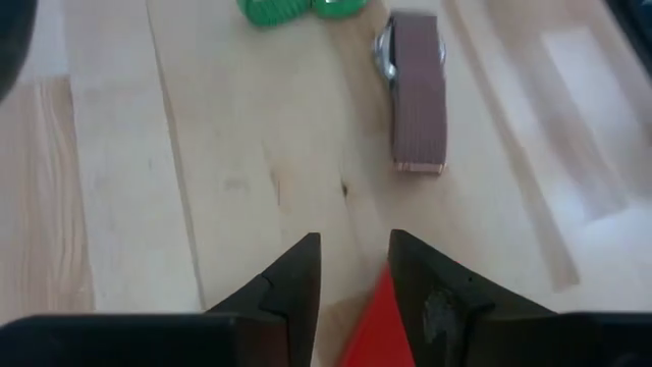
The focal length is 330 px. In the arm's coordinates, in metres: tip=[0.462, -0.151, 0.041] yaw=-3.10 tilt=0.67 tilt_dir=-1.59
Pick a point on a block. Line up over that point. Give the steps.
Block: at (375, 321)
Spot straight below the gripper: (345, 259)
Offset right in the image ~ 0.013 m
Offset up in the image ~ -0.028 m
Image right, in the arm's axes = (cos(yaw), sin(yaw)) = (cos(-3.10), sin(-3.10)) = (-0.999, -0.042)
Image up, in the arm's axes = (-sin(yaw), cos(yaw)) = (0.042, -0.999)
Move = offset right * image right + offset up * image up = 0.013 * (-0.999, -0.042) + (-0.028) * (0.042, -0.999) = (-0.014, 0.027) m
New position = tip + move = (0.462, -0.151) + (-0.014, 0.027) = (0.448, -0.124) m
Length of the move = sqrt((-0.014)**2 + 0.027**2) = 0.030 m
Already lined up (within 0.02 m)? 0.030 >= 0.02, so no
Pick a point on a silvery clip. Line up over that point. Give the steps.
Silvery clip: at (418, 97)
Spot straight below the gripper: (345, 259)
Offset right in the image ~ 0.033 m
Offset up in the image ~ 0.071 m
Image right, in the arm's axes = (cos(yaw), sin(yaw)) = (cos(-3.10), sin(-3.10)) = (-0.999, -0.042)
Image up, in the arm's axes = (-sin(yaw), cos(yaw)) = (0.042, -0.999)
Move = offset right * image right + offset up * image up = 0.033 * (-0.999, -0.042) + 0.071 * (0.042, -0.999) = (-0.030, -0.072) m
New position = tip + move = (0.462, -0.151) + (-0.030, -0.072) = (0.432, -0.223) m
Length of the move = sqrt((-0.030)**2 + (-0.072)**2) = 0.078 m
Already lined up (within 0.02 m)? 0.078 >= 0.02, so no
